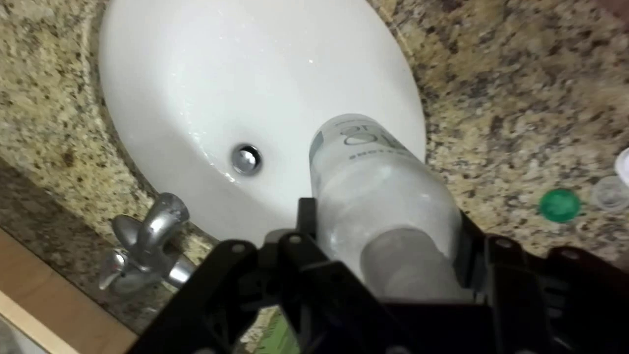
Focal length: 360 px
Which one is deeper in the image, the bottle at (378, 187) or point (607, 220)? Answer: Point (607, 220) is farther.
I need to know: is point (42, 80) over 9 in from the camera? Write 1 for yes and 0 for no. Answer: 1
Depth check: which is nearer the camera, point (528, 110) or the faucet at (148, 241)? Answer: Point (528, 110) sits closer.
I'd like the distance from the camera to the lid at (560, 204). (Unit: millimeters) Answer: The depth is 345 mm.
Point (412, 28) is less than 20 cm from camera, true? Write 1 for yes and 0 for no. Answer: 0
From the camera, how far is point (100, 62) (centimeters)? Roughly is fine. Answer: About 43 cm from the camera.
